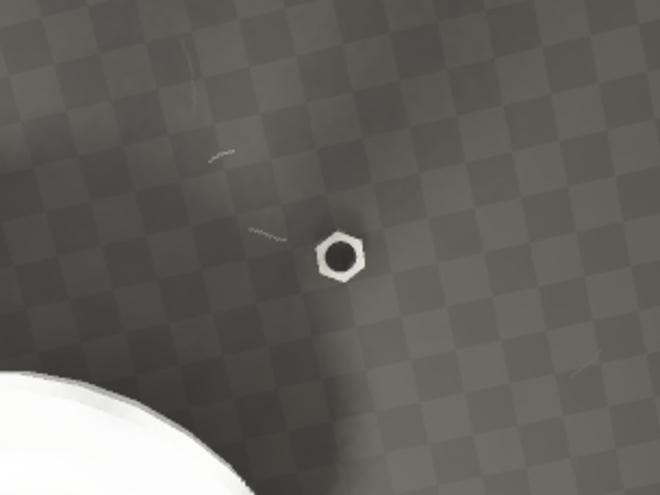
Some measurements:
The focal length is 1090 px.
(1) How far does the nut at 346,270 lie from the point of view of this shot? A rough figure will do.
Solution: roughly 9 inches
(2) Between the surface at 383,68 and the surface at 153,322, how far is it? A rough figure will do.
Solution: roughly 3 inches
(3) Say the depth of the surface at 383,68. A rough figure will do.
Solution: roughly 9 inches
(4) distance from camera to the surface at 378,422? A rough figure will do.
Solution: roughly 10 inches
